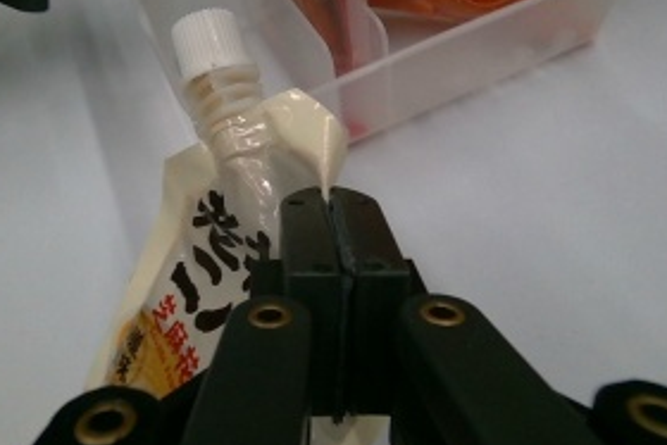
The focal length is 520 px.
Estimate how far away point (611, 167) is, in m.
0.226
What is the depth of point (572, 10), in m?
0.237
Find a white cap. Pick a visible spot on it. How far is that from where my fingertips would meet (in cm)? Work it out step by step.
Where the fingertips would meet: at (323, 225), depth ≈ 11.2 cm
White cap: at (203, 34), depth ≈ 15.3 cm
Ahead = object depth - fingertip depth = 15.3 - 11.2 = 4.1 cm
Right of the fingertips ≈ -3.2 cm
Down from the fingertips ≈ -5.4 cm
Straight-line distance = √(ahead² + right² + down²) = √(4.1² + (-3.2)² + (-5.4)²) = 7.5 cm
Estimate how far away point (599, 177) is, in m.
0.223
